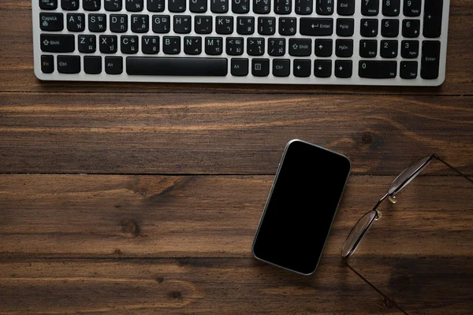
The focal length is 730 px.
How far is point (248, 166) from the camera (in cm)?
67.4
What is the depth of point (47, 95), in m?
0.664
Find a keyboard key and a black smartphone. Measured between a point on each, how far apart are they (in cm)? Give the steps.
Keyboard key: at (176, 66), depth ≈ 64.8 cm
Black smartphone: at (301, 207), depth ≈ 67.0 cm
Offset in the image plane ≈ 16.9 cm
Depth offset = 67.0 - 64.8 = 2.2 cm
Total distance = √(offset in the image plane² + depth offset²) = √(16.9² + 2.2²) = 17.0 cm
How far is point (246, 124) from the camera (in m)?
0.671
